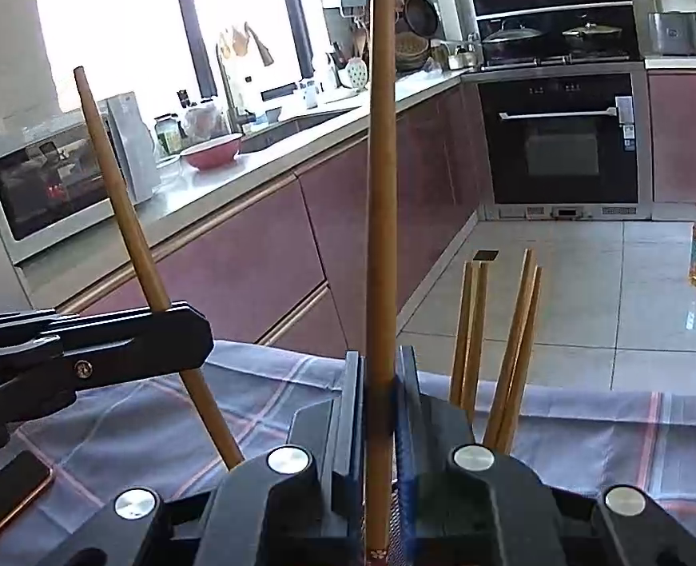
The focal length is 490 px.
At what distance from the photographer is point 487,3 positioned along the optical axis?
2.34 metres

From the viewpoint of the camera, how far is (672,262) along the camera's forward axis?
5.697 ft

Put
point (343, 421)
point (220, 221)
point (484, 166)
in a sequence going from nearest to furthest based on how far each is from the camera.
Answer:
point (343, 421) → point (220, 221) → point (484, 166)

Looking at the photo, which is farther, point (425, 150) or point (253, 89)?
point (425, 150)

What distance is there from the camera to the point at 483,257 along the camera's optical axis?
86.96 inches

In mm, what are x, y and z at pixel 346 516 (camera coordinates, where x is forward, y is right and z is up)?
(75, -1, -39)

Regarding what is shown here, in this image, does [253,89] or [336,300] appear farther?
[253,89]

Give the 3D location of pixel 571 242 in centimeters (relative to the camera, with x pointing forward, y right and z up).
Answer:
(211.6, 104.0, 17.7)

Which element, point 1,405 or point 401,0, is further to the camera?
point 401,0

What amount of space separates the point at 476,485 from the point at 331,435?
1.18 inches

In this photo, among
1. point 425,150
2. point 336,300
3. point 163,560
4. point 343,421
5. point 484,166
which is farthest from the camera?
point 484,166

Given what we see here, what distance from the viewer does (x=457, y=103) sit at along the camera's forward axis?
226.0cm

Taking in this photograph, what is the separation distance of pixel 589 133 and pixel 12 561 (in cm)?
244.1

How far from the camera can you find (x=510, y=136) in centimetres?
225.0

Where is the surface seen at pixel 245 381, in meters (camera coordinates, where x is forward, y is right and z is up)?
(0.497, -0.106, -0.103)

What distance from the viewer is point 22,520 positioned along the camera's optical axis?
35.6 centimetres

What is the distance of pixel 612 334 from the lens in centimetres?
149.3

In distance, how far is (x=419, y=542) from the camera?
70 mm

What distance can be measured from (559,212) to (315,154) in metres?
1.55

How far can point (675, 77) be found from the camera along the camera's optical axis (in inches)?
65.94

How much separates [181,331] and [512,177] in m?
2.45

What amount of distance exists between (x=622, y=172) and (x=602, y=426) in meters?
2.16

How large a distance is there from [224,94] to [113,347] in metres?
1.70
